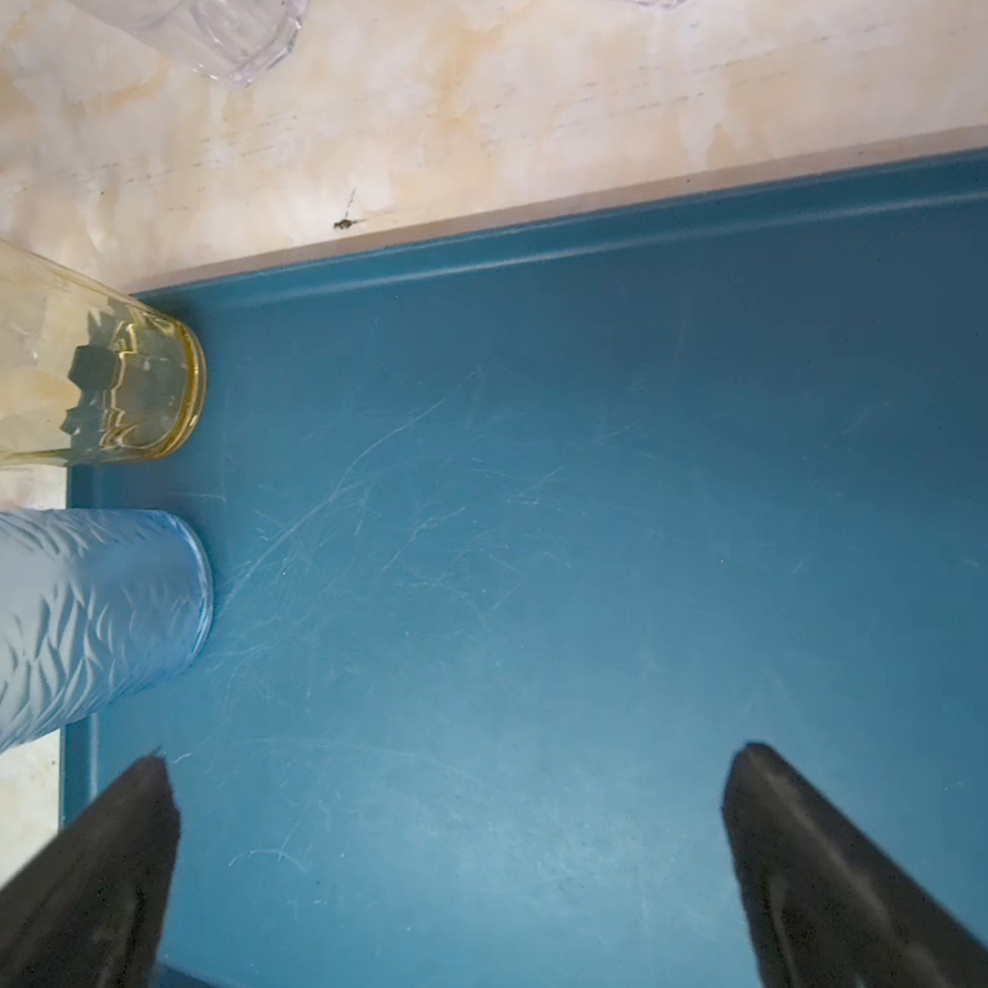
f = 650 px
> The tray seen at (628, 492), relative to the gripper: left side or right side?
It's right for the tray seen at (628, 492).
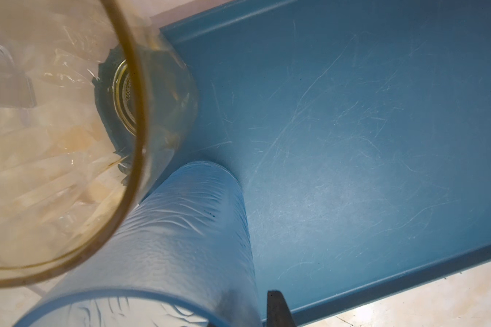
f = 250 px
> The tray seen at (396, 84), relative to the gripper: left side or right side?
It's right for the tray seen at (396, 84).
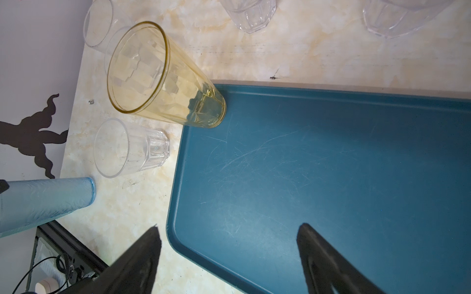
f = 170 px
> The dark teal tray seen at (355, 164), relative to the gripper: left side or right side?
It's right for the dark teal tray seen at (355, 164).
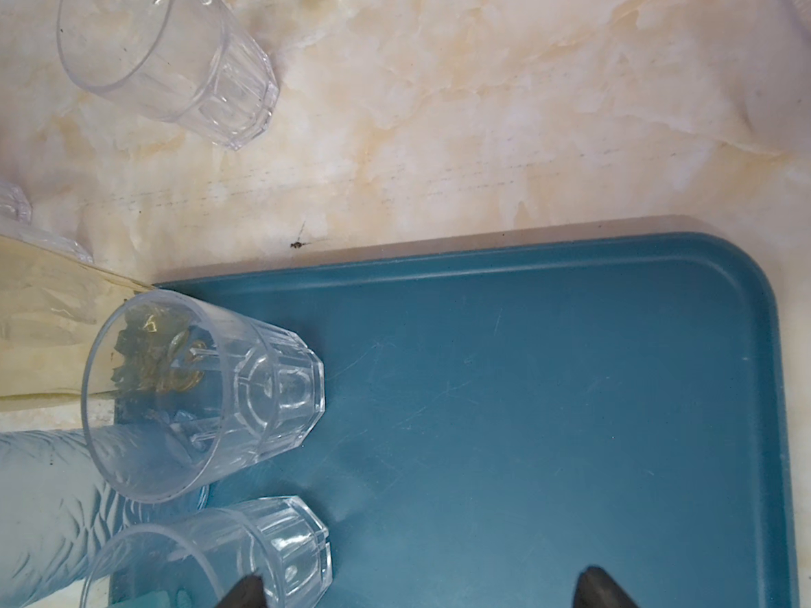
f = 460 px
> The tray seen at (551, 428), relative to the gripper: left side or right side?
It's right for the tray seen at (551, 428).
